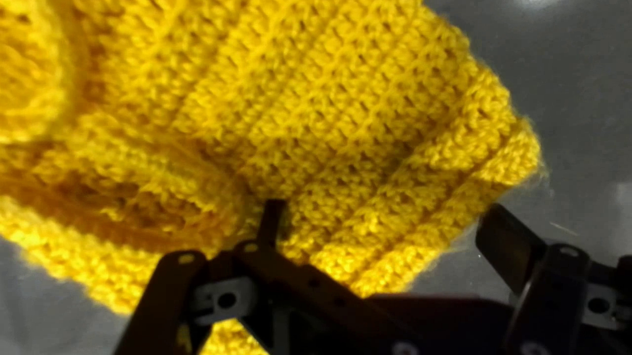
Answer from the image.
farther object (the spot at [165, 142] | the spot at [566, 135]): spot at [566, 135]
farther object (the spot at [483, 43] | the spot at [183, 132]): spot at [483, 43]
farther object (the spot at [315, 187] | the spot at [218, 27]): spot at [315, 187]
